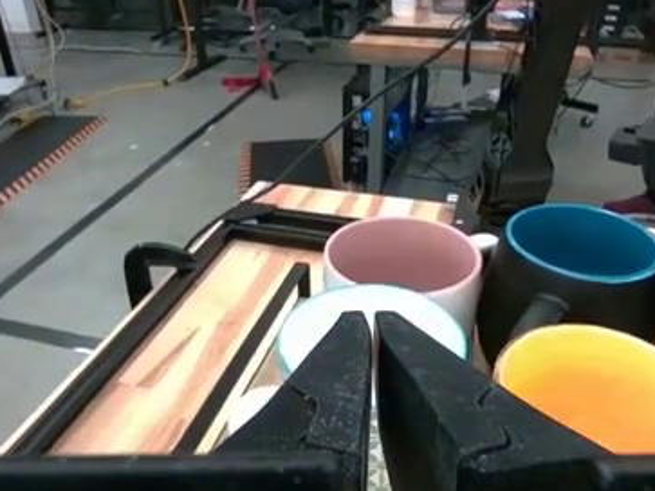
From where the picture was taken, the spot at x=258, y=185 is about 1.086 meters away.
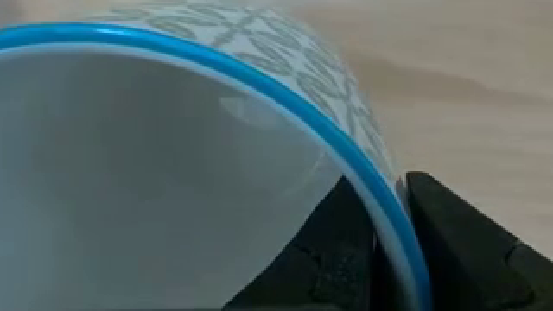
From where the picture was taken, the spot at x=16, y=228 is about 0.122 meters away.
